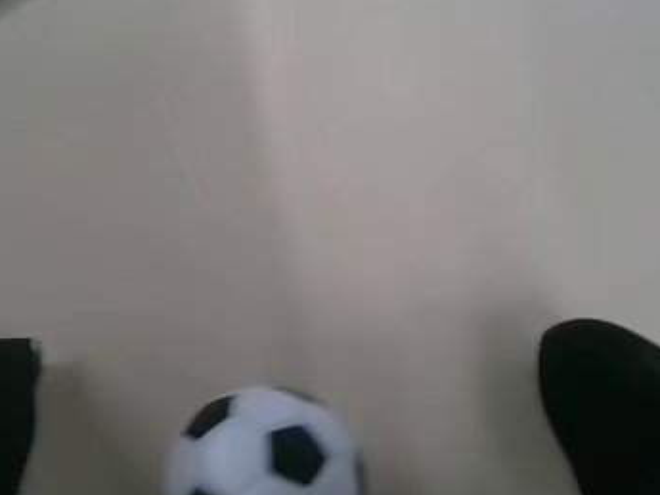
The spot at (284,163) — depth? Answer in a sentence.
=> Along the camera's viewing axis, the spot at (284,163) is 12.1 cm out.
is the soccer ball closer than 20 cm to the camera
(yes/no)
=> yes
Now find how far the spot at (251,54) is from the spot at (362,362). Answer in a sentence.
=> The estimated distance from the spot at (251,54) to the spot at (362,362) is 5.8 cm.
